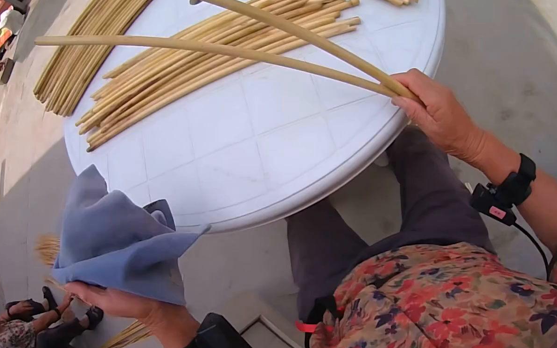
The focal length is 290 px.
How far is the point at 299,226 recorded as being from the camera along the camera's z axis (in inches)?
23.19

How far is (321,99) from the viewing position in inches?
14.86

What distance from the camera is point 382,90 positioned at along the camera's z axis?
304 mm

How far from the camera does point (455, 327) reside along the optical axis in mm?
174

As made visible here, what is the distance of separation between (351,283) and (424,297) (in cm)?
19.7

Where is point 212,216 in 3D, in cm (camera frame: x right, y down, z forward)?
(-9.3, 5.9, 39.8)

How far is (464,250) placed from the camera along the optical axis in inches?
12.02

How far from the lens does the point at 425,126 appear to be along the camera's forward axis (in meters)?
0.288

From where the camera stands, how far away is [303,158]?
37.6cm

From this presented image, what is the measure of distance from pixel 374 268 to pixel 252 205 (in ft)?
0.685

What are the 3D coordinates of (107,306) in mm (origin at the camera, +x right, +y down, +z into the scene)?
(-179, 133, 236)

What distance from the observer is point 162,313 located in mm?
266

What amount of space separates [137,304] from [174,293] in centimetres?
4.7

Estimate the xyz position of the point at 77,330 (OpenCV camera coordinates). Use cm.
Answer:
(-124.5, 91.9, 123.5)

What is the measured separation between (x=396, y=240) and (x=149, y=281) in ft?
1.306

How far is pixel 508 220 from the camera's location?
11.36 inches
